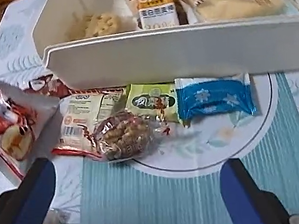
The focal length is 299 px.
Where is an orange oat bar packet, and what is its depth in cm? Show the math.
Location: (156, 3)
Edge pixels: (137, 9), (174, 1)
Size in pixels = √((174 − 137)² + (9 − 1)²) = 38 px
Actual size ≈ 4.6 cm
Depth = focal length × actual size / size in pixels = 299 × 4.6 / 38 = 36.2 cm
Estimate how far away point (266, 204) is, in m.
0.083
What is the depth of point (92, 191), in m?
0.288
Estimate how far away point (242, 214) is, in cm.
9.0
